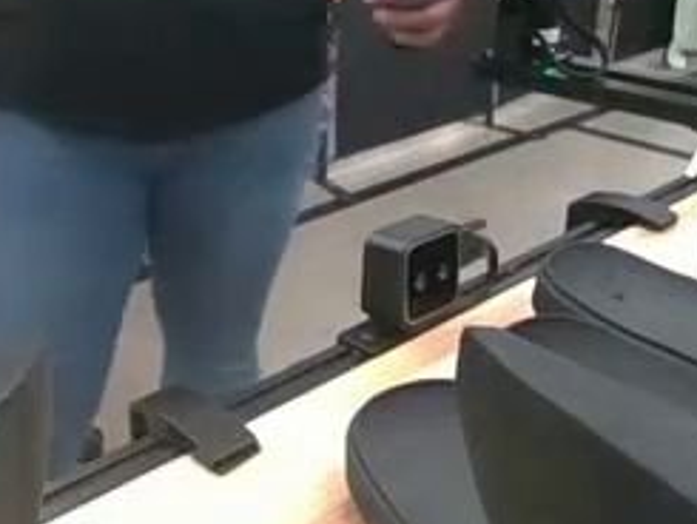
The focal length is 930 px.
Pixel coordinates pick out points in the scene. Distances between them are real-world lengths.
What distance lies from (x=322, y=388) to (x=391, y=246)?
7.8cm

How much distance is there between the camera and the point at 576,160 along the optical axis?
3.309 meters

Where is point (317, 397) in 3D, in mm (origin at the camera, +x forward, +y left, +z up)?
(436, 16, -62)

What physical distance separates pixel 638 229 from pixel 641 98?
0.878ft

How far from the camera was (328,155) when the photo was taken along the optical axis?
3.028 metres

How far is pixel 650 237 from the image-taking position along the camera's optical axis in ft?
2.032

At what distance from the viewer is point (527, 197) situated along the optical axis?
2994 millimetres

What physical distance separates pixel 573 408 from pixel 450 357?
38.6 cm

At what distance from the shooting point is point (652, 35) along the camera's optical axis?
12.710 ft

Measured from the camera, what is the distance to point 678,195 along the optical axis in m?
0.686

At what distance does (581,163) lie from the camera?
10.771 ft

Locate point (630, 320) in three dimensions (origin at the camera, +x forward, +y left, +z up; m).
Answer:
(0.462, -0.127, -0.026)

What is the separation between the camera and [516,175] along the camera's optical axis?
3172 millimetres

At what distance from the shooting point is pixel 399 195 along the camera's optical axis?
2.974 m

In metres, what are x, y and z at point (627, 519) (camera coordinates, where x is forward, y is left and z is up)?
(0.081, -0.022, -0.020)
